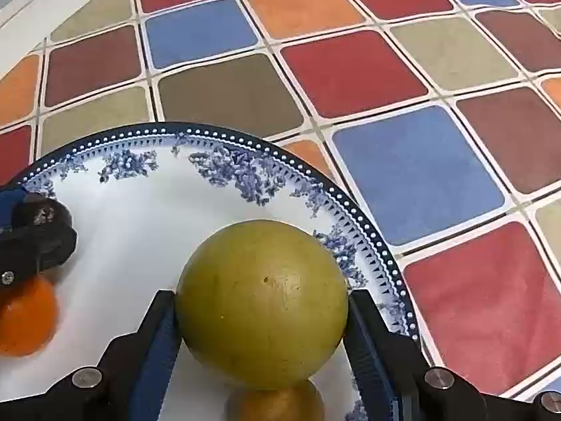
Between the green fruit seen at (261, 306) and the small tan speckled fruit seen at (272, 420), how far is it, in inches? 1.8 in
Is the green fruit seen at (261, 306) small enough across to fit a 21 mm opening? No
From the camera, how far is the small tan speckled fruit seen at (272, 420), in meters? 0.113 m
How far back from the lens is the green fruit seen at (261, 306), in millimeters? 98 mm
